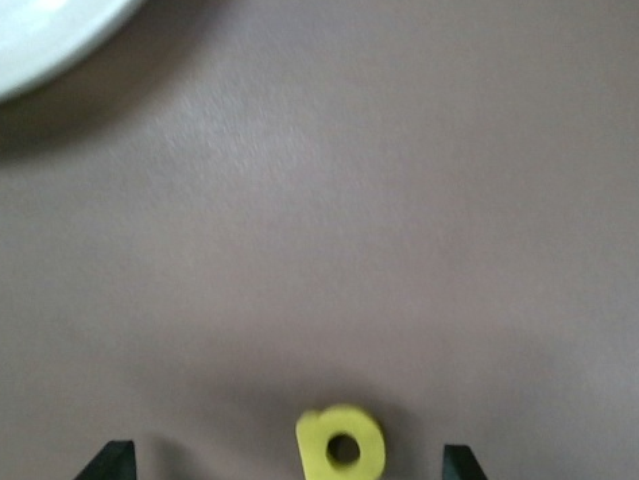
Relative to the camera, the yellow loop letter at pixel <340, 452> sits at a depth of 6 in.
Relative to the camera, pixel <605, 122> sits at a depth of 6 in.
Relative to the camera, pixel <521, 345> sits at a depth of 6 in.
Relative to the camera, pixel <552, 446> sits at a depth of 6 in.
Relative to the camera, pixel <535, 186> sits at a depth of 6 in.
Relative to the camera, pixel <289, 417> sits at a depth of 6 in.
